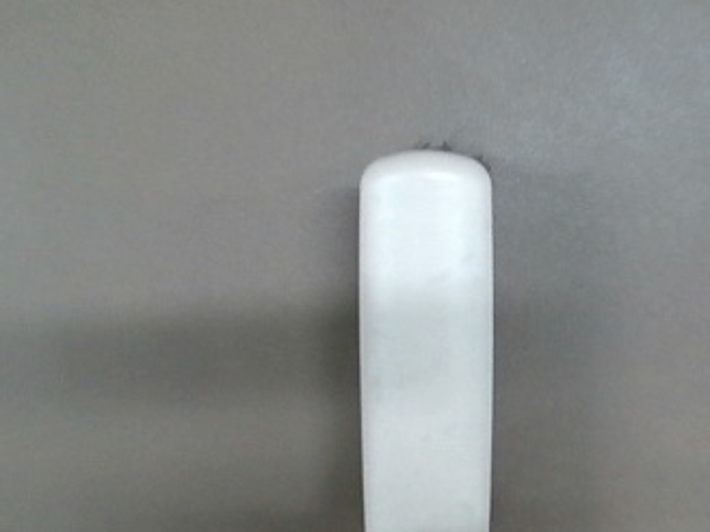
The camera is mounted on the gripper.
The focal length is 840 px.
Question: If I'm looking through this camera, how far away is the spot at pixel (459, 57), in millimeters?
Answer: 276 mm

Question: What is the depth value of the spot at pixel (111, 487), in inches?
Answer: 11.9 in

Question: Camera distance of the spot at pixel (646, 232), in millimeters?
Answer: 270 mm

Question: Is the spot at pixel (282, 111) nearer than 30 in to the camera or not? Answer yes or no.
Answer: Yes

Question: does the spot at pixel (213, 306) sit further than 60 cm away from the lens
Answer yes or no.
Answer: No

